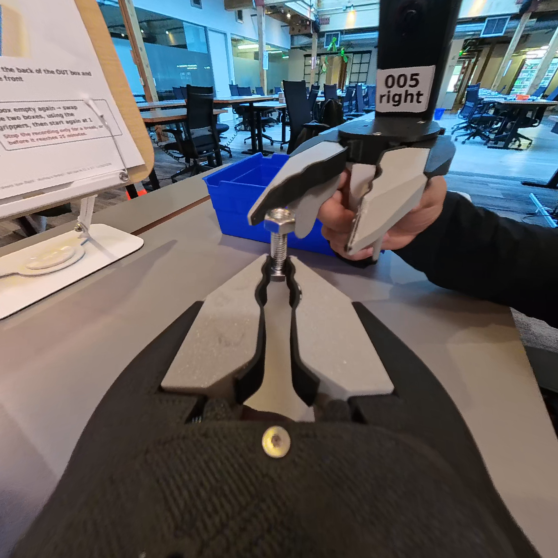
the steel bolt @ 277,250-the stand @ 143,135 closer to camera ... The steel bolt
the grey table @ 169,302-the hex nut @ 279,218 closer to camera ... The hex nut
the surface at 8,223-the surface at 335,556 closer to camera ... The surface at 335,556
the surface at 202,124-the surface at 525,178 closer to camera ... The surface at 202,124
